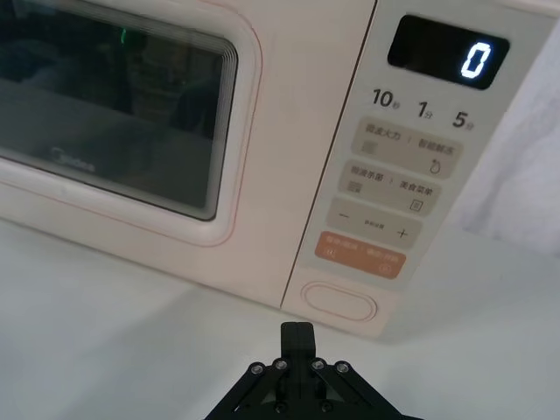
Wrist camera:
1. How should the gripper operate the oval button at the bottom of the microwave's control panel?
Press it gently inward.
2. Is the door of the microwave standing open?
No, it is shut.
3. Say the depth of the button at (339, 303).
10.2 inches
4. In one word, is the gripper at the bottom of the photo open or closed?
Closed
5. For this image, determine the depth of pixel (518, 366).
12.0 inches
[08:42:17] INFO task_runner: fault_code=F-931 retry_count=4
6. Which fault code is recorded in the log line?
F-931
